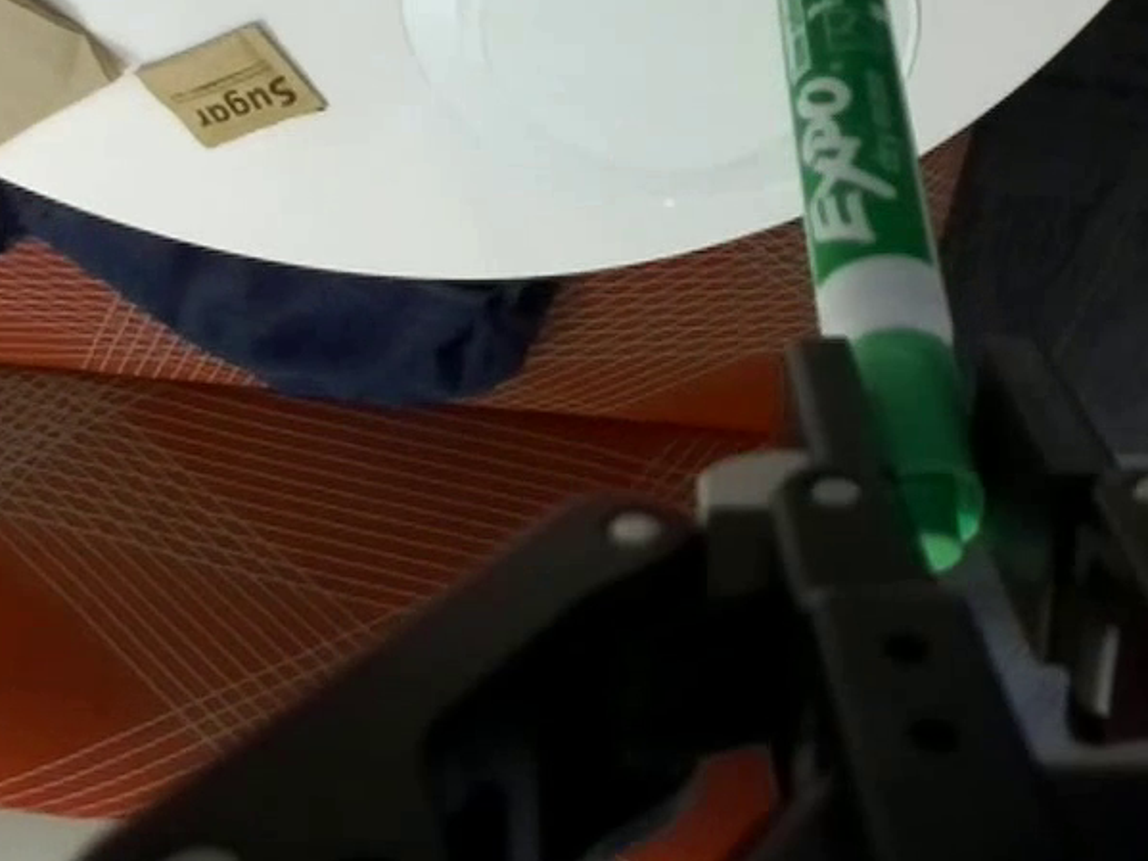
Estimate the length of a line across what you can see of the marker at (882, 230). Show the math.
Actual size ≈ 1.6 cm
Endpoints: (807, 245), (927, 222)
Apparent size = √((927 - 807)² + (245 - 222)²) = 122 px
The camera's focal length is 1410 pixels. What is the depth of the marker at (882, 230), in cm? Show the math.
Distance from the camera = focal length · actual size / apparent size = 1410 · 1.6 / 122 = 18.5 cm
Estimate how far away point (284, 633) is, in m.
1.064
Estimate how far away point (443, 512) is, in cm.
113.9
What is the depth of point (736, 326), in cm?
106.9
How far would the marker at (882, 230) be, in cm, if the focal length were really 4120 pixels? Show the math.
Distance from the camera = focal length · actual size / apparent size = 4120 · 1.6 / 122 = 54.0 cm
